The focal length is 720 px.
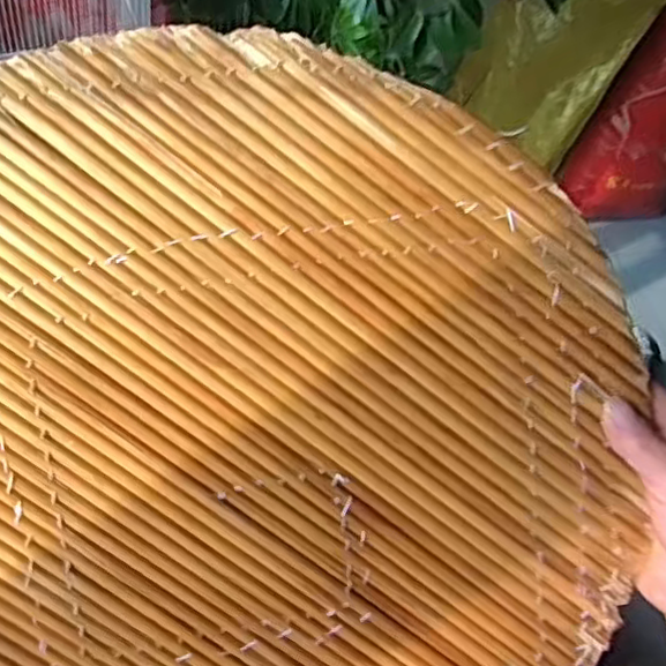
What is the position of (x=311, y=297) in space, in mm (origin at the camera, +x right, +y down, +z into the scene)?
(-14, -16, 377)

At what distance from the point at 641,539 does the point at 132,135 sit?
0.339 meters

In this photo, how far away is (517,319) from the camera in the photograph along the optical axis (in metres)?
0.405

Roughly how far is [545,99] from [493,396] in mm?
1599

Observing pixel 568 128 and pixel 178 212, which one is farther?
pixel 568 128

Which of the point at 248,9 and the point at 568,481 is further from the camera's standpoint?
the point at 248,9

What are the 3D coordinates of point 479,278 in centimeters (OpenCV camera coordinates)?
(6.9, -2.4, 40.1)

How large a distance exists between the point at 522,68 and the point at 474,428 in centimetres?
153.7

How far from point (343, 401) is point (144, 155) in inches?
6.20

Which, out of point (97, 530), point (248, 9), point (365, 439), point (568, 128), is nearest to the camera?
point (97, 530)

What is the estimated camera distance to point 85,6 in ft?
5.441

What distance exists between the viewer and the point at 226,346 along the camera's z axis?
0.363 meters

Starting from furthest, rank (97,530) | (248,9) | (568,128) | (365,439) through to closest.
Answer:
(568,128) > (248,9) > (365,439) > (97,530)

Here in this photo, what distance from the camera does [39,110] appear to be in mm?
342

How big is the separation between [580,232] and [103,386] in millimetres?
251

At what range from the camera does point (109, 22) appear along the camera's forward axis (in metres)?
1.696

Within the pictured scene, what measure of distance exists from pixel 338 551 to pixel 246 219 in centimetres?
17.7

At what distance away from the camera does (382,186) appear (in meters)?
0.390

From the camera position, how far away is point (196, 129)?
36.6cm

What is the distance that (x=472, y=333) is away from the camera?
15.78 inches

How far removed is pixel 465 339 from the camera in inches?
15.73

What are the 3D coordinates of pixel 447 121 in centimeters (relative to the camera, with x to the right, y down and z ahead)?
(5.0, -10.1, 40.1)

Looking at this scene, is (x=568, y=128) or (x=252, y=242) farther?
(x=568, y=128)
